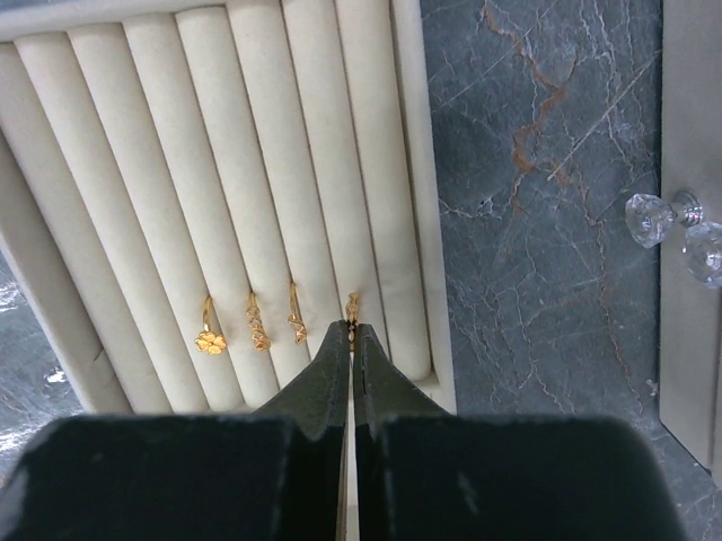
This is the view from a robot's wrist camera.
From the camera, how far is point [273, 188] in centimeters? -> ~14.5 cm
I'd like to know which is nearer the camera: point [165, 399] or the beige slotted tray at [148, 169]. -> The beige slotted tray at [148, 169]
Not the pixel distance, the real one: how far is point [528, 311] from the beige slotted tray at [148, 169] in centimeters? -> ~15.5 cm
